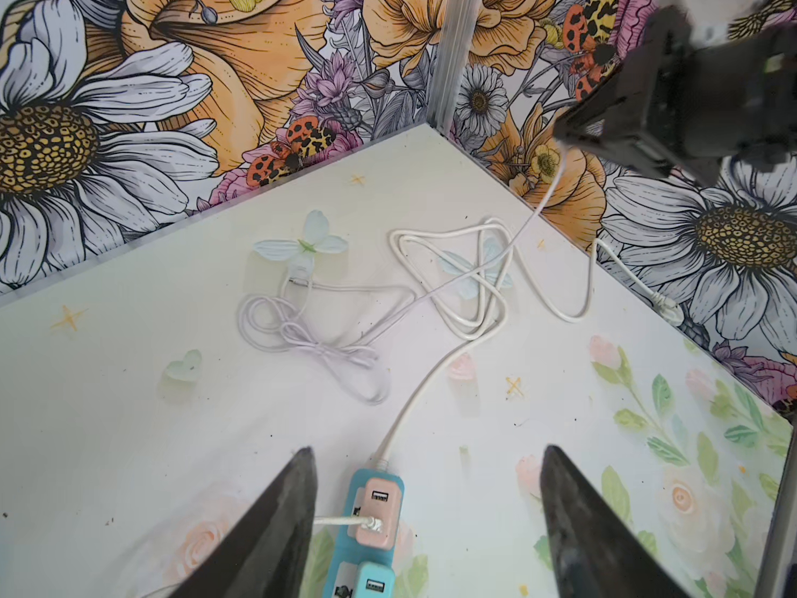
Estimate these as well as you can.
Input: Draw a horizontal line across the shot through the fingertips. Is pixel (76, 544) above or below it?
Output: below
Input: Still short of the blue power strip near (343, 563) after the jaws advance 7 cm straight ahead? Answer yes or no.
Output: yes
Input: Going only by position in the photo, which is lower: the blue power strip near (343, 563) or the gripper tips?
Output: the blue power strip near (343, 563)
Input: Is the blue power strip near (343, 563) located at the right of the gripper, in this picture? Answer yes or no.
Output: no
